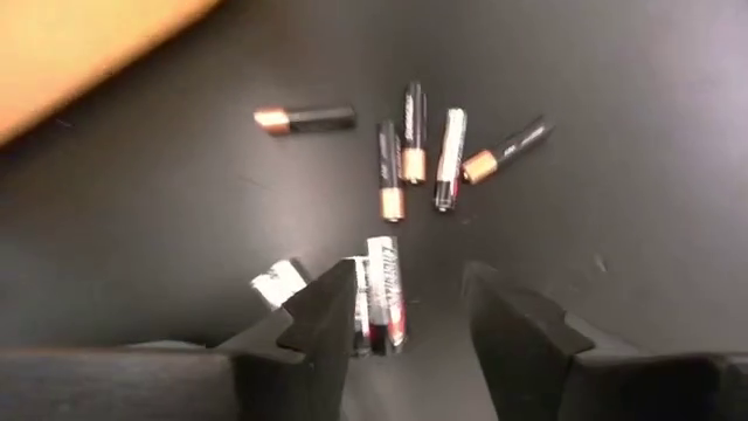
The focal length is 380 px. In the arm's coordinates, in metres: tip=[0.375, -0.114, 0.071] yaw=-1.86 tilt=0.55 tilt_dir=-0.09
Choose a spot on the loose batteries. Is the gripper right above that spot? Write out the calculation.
Loose batteries: pixel (408, 147)
Where the gripper would land: (417, 283)
Offset right in the image ≈ -0.003 m
Offset up in the image ≈ 0.059 m
Image right, in the arm's axes = (cos(yaw), sin(yaw)) = (cos(-1.86), sin(-1.86)) = (-0.285, -0.958)
Image up, in the arm's axes = (-sin(yaw), cos(yaw)) = (0.958, -0.285)
Move = offset right · image right + offset up · image up = -0.003 · (-0.285, -0.958) + 0.059 · (0.958, -0.285) = (0.057, -0.014) m
Goal = tip + move = (0.375, -0.114) + (0.057, -0.014) = (0.432, -0.128) m
Length of the move = √(0.057² + (-0.014)²) = 0.059 m
Lined up (within 0.02 m)? 0.059 ≥ 0.02, so no
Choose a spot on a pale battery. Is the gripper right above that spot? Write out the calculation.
Pale battery: pixel (382, 306)
Where the gripper would land: (417, 283)
Offset right in the image ≈ -0.016 m
Offset up in the image ≈ -0.010 m
Image right, in the arm's axes = (cos(yaw), sin(yaw)) = (cos(-1.86), sin(-1.86)) = (-0.285, -0.958)
Image up, in the arm's axes = (-sin(yaw), cos(yaw)) = (0.958, -0.285)
Move = offset right · image right + offset up · image up = -0.016 · (-0.285, -0.958) + (-0.010) · (0.958, -0.285) = (-0.005, 0.018) m
Goal = tip + move = (0.375, -0.114) + (-0.005, 0.018) = (0.370, -0.096) m
Length of the move = √((-0.005)² + 0.018²) = 0.019 m
Lined up (within 0.02 m)? 0.019 < 0.02, so yes
